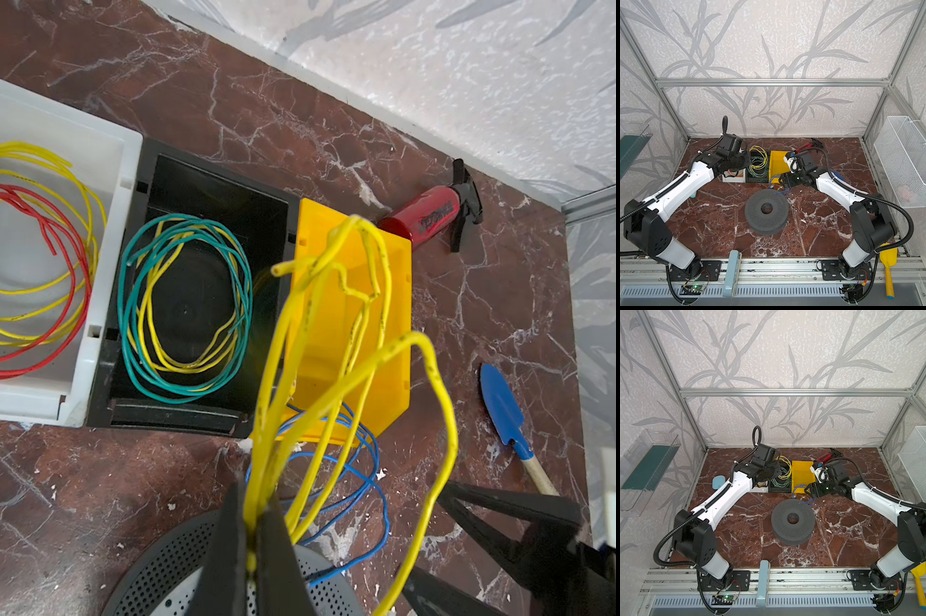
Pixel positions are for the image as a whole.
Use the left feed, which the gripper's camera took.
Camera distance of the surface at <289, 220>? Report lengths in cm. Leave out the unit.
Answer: 26.6
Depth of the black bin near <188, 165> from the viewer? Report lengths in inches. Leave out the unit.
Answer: 8.9
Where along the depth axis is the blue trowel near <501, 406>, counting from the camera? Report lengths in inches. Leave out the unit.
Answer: 19.5
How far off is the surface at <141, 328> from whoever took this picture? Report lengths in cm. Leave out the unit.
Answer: 19.8
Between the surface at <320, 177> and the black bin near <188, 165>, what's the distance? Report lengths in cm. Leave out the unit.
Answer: 19.6
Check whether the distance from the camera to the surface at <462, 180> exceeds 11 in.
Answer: yes
